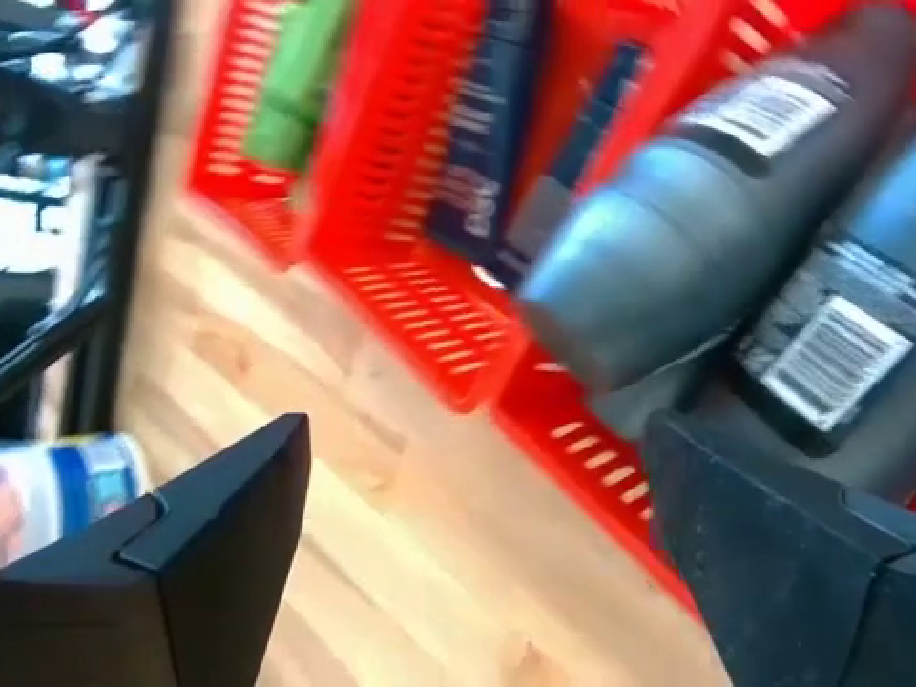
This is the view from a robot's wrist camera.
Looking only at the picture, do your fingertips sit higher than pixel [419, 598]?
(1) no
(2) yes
(2)
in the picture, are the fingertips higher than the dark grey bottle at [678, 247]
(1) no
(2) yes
(1)
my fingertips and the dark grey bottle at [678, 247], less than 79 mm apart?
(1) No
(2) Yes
(2)
